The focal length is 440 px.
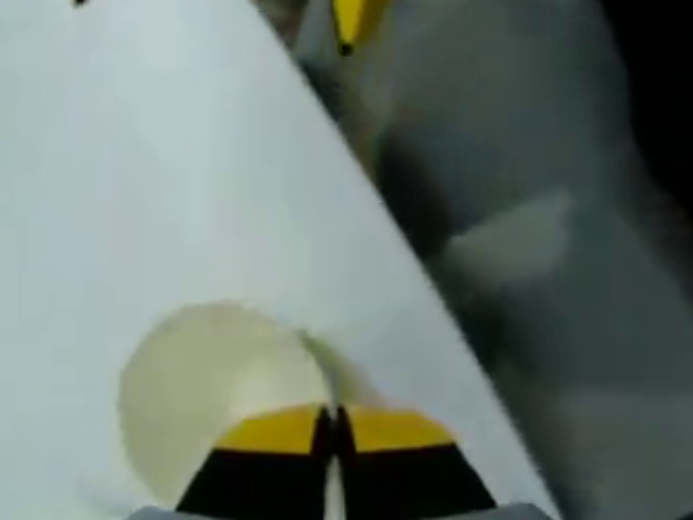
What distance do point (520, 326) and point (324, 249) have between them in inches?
5.09

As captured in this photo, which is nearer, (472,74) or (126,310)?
(472,74)

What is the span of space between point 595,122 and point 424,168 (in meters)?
0.122

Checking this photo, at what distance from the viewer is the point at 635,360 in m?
0.184

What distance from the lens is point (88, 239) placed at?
10.93 inches

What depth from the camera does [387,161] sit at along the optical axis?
0.979 feet

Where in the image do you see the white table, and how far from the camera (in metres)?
(5,245), 0.277 metres

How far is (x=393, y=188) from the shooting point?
29.6 cm

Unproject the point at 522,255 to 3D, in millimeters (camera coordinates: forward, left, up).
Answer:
(239, -100, 1)

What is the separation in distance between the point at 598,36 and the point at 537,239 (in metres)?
0.111

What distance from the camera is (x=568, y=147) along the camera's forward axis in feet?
0.643

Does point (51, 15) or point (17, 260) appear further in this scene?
point (51, 15)

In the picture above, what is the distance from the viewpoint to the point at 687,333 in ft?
0.512

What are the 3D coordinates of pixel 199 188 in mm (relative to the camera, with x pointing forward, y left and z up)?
(286, 99, 47)

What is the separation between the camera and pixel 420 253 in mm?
297

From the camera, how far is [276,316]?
0.870 feet

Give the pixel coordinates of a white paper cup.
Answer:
(211, 393)

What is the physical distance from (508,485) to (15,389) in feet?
1.118

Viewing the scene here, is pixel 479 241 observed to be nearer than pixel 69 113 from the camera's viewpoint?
Yes
